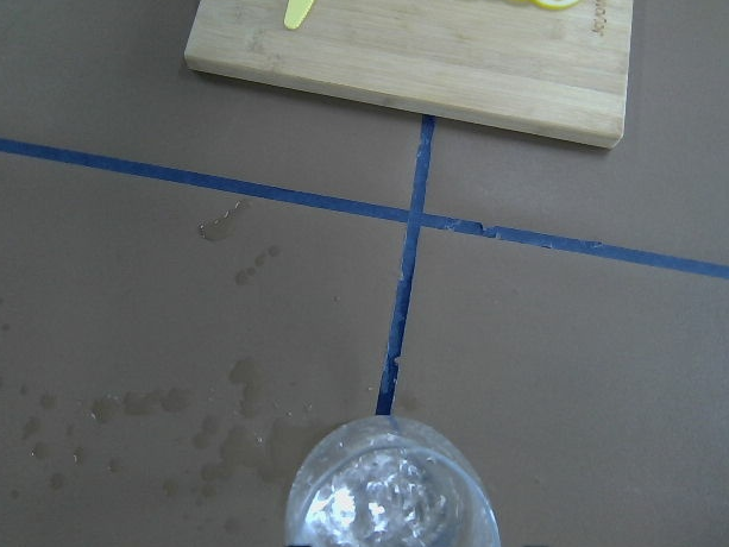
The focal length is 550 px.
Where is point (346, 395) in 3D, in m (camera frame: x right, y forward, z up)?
(-0.012, 0.368, -0.082)

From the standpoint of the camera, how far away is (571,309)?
38.8 centimetres

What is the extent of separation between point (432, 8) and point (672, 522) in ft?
1.318

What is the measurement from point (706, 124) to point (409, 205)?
0.246 m

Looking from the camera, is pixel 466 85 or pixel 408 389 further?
pixel 466 85

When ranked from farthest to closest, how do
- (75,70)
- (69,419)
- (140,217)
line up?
(75,70)
(140,217)
(69,419)

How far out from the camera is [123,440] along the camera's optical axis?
0.357 m

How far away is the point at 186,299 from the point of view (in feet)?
1.248

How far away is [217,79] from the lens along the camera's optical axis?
0.422 metres

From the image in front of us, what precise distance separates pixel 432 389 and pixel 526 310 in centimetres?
8.7

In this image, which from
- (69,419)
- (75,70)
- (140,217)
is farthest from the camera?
(75,70)

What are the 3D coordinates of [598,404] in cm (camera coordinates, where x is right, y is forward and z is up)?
(15.9, 37.3, -9.0)

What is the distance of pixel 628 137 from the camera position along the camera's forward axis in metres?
0.422

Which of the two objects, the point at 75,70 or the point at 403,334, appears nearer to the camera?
the point at 403,334

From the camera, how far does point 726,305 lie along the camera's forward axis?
0.392 meters

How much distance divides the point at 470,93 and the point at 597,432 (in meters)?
0.256

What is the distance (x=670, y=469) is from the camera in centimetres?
36.4

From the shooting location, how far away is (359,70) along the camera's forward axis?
0.408m

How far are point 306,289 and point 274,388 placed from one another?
0.231ft

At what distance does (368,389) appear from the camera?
370 millimetres

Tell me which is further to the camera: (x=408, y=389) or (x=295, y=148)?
(x=295, y=148)

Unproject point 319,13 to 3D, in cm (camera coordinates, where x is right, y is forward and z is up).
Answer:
(-3.4, 41.8, 19.8)

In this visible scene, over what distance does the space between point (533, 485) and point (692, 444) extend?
0.114 meters
